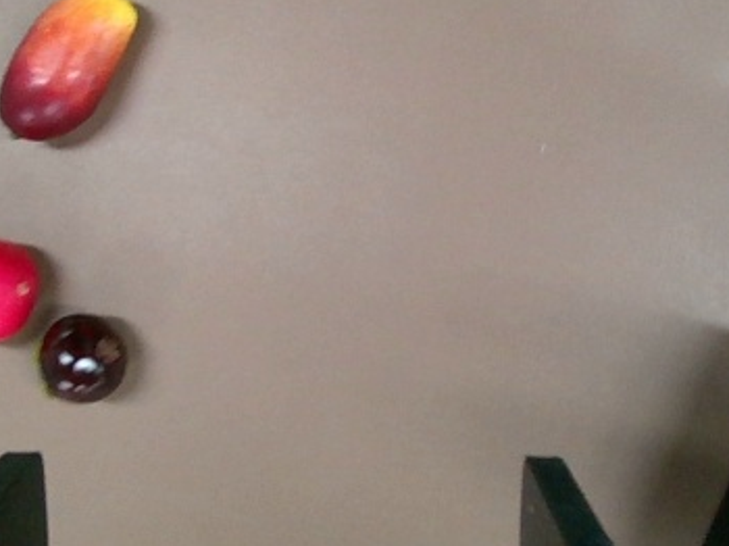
Q1. Set the gripper width for the small dark round fruit: how wide is it, in mm? Answer in a sentence.
A1. I'd estimate 57 mm.

Q2. Give me the depth of the small dark round fruit. In mm, please. Answer in a sentence.
A2. The small dark round fruit sits about 535 mm away.

